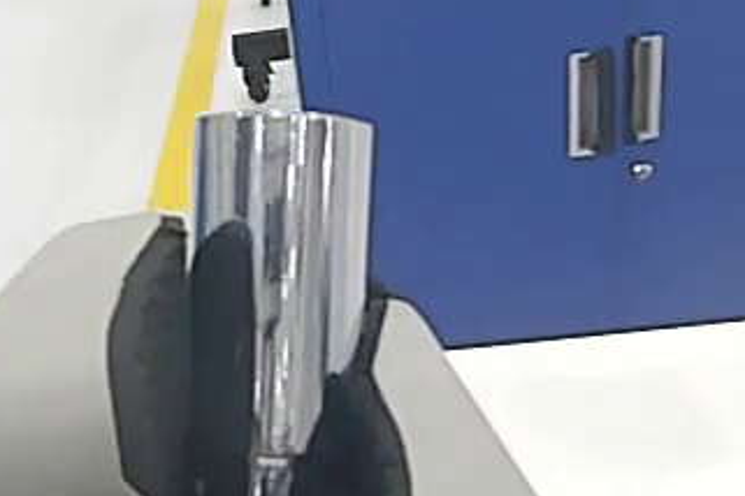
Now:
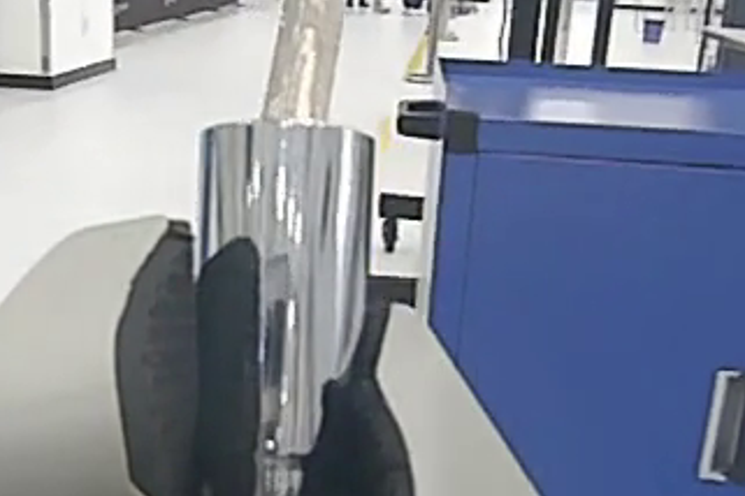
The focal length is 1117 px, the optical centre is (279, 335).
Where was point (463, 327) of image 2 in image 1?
[329, 64]
